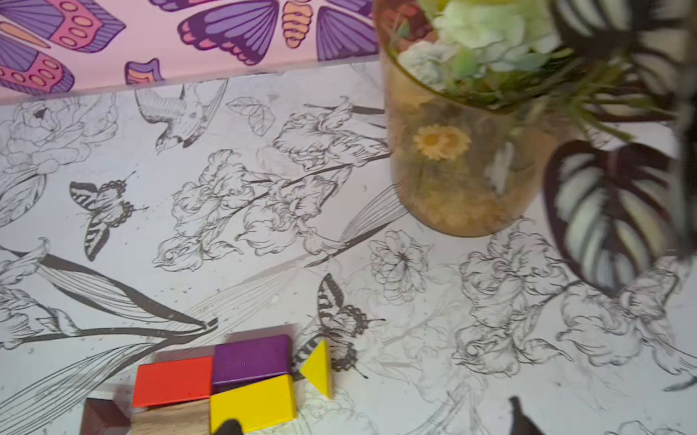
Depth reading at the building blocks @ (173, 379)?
0.300m.

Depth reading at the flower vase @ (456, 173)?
0.265m.

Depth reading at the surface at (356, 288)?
0.330m.

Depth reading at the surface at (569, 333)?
0.292m.

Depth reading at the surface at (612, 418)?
0.261m.

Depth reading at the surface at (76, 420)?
0.310m.

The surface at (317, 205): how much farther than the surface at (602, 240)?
0.216m.

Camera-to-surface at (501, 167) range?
0.244m.

